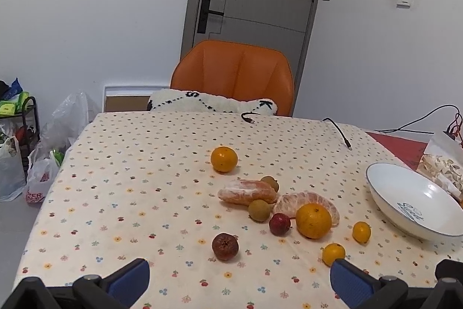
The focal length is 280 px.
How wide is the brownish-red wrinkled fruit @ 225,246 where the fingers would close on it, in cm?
2.6
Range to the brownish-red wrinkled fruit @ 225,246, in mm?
258
